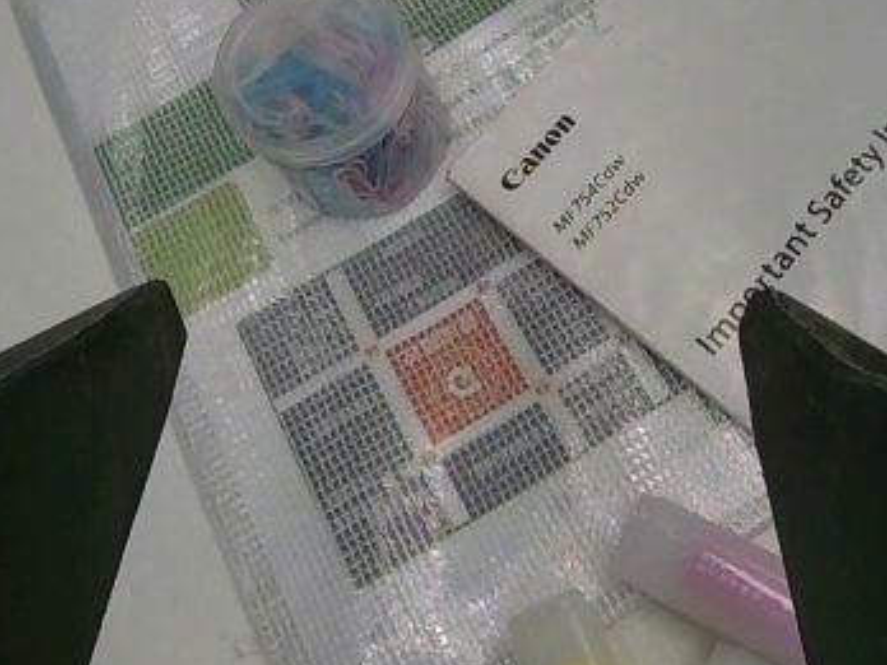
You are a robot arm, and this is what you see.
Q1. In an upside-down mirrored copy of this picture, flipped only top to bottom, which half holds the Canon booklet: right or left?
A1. Right.

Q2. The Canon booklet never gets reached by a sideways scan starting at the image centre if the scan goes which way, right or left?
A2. Left.

